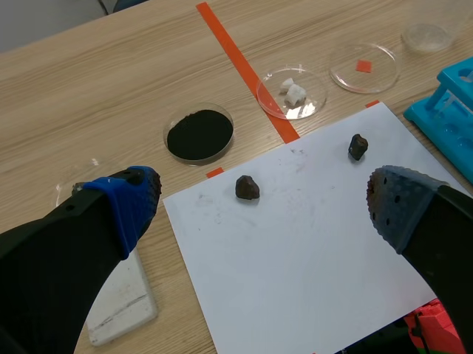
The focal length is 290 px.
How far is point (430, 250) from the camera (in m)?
0.083
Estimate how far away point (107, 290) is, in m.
0.281
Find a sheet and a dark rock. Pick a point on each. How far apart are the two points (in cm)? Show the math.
Sheet: pixel (310, 259), depth ≈ 29.0 cm
Dark rock: pixel (247, 187), depth ≈ 31.3 cm
Offset in the image plane ≈ 9.5 cm
Depth offset = 31.3 - 29.0 = 2.3 cm
Straight-line distance = sqrt(offset in the image plane^2 + depth offset^2) = sqrt(9.5^2 + 2.3^2) = 9.8 cm
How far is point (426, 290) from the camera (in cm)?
26.6
